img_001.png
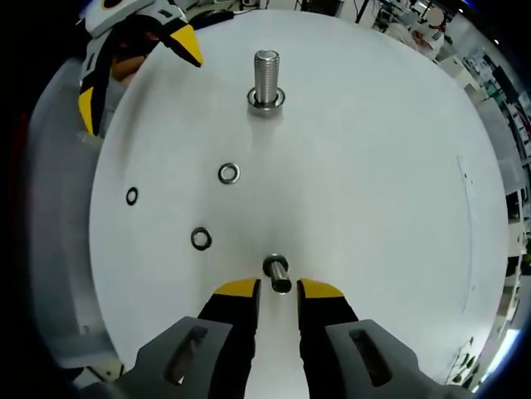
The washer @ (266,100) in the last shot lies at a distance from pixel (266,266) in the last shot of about 14.4 centimetres.
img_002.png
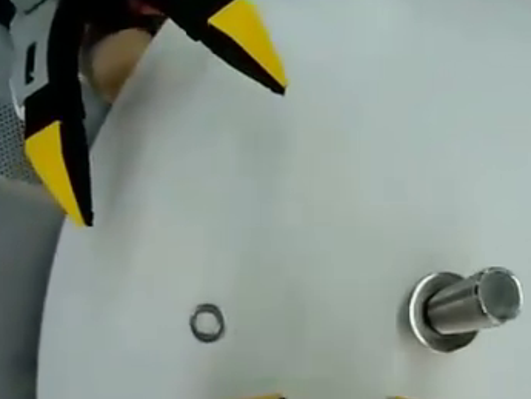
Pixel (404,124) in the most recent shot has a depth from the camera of 18.3 centimetres.
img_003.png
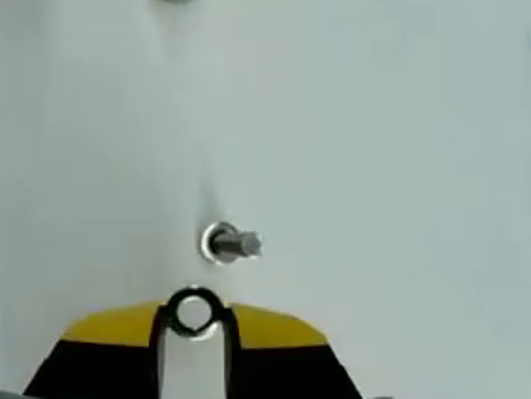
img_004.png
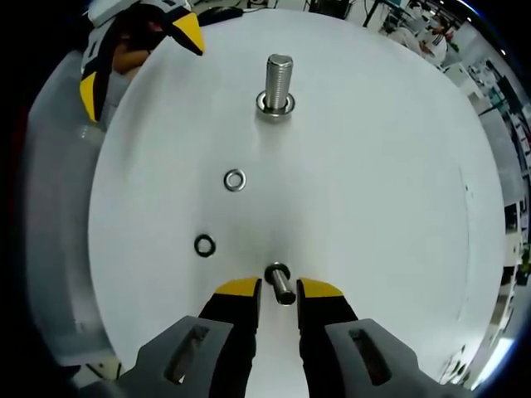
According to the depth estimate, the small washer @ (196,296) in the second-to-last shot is 13.6 centimetres from the camera.
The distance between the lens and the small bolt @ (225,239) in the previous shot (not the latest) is 17.8 centimetres.
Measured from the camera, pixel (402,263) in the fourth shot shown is 13.9 centimetres away.
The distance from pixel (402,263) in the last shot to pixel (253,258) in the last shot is 15.4 centimetres.
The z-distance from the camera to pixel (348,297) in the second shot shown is 14.6 centimetres.
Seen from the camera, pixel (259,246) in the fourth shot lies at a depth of 13.7 centimetres.
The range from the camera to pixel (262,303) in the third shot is 20.1 centimetres.
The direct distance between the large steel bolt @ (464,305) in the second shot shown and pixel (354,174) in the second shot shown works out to 10.0 centimetres.
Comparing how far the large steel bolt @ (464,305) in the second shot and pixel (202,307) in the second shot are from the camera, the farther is pixel (202,307) in the second shot.
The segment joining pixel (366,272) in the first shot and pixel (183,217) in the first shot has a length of 17.0 centimetres.
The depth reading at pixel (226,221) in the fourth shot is 13.9 centimetres.
